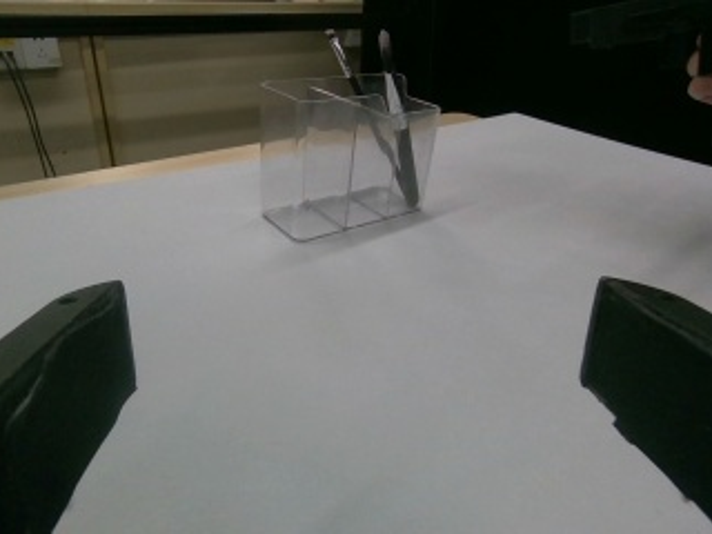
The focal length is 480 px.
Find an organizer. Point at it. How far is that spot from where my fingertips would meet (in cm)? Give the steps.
Where the fingertips would meet: at (350, 299), depth ≈ 11.4 cm
Organizer: at (345, 152), depth ≈ 33.0 cm
Forward = object depth - fingertip depth = 33.0 - 11.4 = 21.6 cm
Right of the fingertips ≈ 1.5 cm
Down from the fingertips ≈ -8.6 cm
Distance = sqrt(forward^2 + right^2 + down^2) = sqrt(21.6^2 + 1.5^2 + (-8.6)^2) = 23.3 cm
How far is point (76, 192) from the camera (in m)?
0.40
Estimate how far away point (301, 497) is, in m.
0.18
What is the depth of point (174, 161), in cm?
53.9
